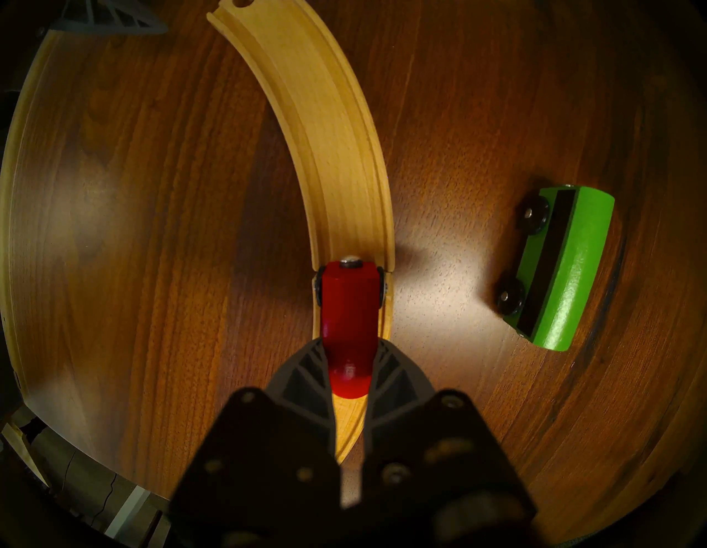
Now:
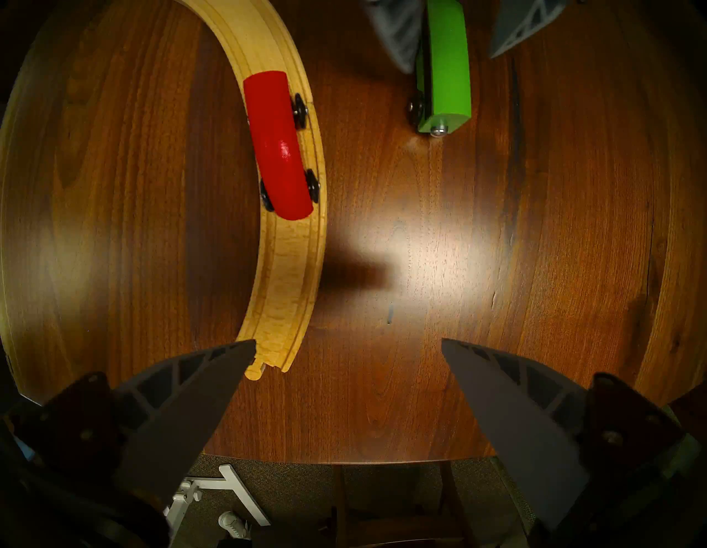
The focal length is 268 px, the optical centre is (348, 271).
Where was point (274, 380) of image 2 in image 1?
hidden
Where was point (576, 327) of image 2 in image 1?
[574, 482]
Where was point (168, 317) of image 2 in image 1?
[192, 422]
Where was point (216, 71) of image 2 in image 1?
[281, 185]
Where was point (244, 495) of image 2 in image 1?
hidden
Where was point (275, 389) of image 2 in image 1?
hidden
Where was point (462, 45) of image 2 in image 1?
[595, 263]
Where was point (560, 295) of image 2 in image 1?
[572, 461]
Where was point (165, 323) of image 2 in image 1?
[188, 425]
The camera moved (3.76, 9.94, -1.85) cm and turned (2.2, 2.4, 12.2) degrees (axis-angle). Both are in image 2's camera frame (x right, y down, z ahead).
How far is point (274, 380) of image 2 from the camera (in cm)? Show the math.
Match in image 1: hidden, so can't triangulate
Depth by eye: about 19.1 cm
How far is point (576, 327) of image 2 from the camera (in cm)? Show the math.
Match in image 1: (574, 482)
Lens distortion: too large to triangulate
Depth by eye: about 19.4 cm
